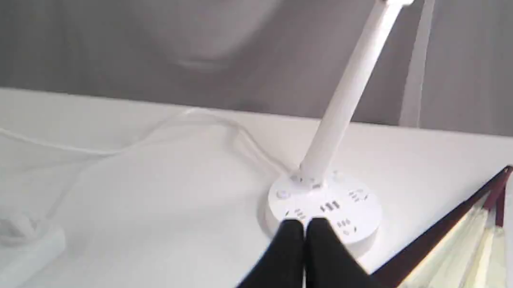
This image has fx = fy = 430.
Q: Robot, how far are your fingertips from the white block at (27, 256)? In inches, please. Tell me briefly.
A: Around 16.6 inches to the white block at (27, 256).
